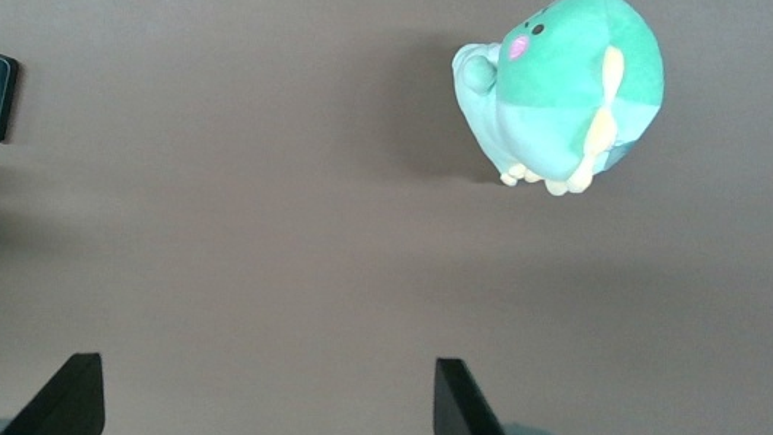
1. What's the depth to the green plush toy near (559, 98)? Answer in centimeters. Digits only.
35.4
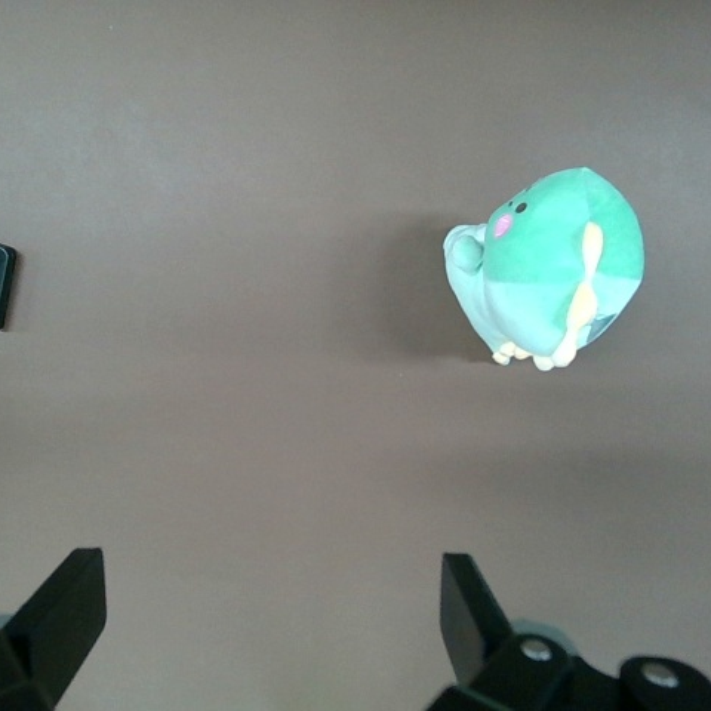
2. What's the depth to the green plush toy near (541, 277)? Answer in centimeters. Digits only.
37.0
